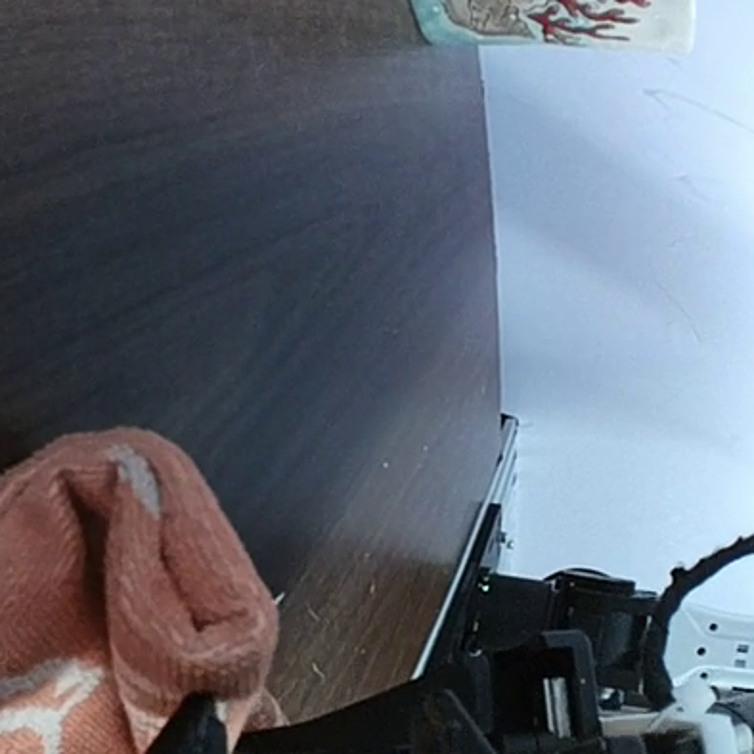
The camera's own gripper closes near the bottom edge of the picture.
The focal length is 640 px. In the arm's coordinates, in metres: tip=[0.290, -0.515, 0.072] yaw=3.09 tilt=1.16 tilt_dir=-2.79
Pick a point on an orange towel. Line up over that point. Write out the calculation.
Orange towel: at (96, 596)
Going straight down, the gripper lands at: (110, 653)
Offset right in the image ≈ -0.002 m
Offset up in the image ≈ 0.013 m
Image right, in the arm's axes = (cos(yaw), sin(yaw)) = (cos(3.09), sin(3.09)) = (-0.999, 0.052)
Image up, in the arm's axes = (-sin(yaw), cos(yaw)) = (-0.052, -0.999)
Move = offset right × image right + offset up × image up = -0.002 × (-0.999, 0.052) + 0.013 × (-0.052, -0.999) = (0.001, -0.013) m
Goal = tip + move = (0.290, -0.515) + (0.001, -0.013) = (0.291, -0.528) m
Distance to move = √(0.001² + (-0.013)²) = 0.013 m
Lined up before moving (within 0.02 m)? 0.013 < 0.02, so yes
